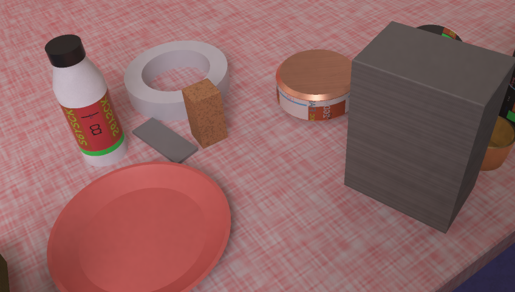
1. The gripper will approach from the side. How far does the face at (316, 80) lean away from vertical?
90°
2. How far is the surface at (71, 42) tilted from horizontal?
0°
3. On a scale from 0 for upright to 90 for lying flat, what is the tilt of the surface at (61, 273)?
54°
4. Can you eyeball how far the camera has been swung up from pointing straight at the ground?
45°
